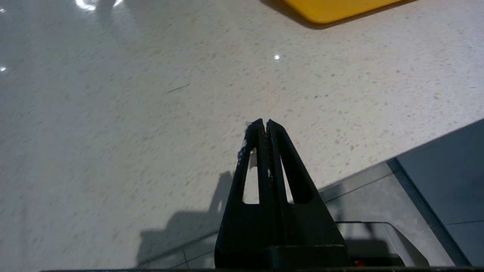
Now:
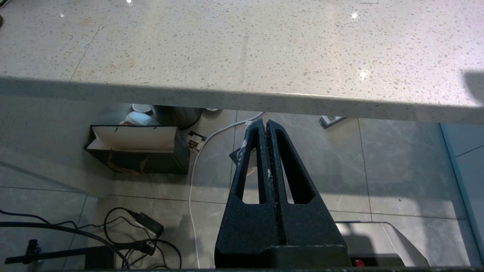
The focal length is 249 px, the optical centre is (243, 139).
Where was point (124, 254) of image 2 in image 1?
out of view
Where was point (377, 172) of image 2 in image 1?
hidden
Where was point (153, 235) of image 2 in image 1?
out of view
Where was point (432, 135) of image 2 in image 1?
hidden
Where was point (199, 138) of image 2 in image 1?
hidden
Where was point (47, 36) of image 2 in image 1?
out of view
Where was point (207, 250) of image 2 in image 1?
out of view
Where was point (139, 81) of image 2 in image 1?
out of view
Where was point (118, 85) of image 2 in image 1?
out of view
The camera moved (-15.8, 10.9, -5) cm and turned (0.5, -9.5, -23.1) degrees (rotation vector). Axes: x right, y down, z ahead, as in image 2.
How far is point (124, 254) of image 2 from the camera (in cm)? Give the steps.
Same point in image 1: out of view, so can't triangulate
Depth ≈ 90.2 cm
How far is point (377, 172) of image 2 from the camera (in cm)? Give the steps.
Same point in image 1: hidden, so can't triangulate
Depth ≈ 109.1 cm
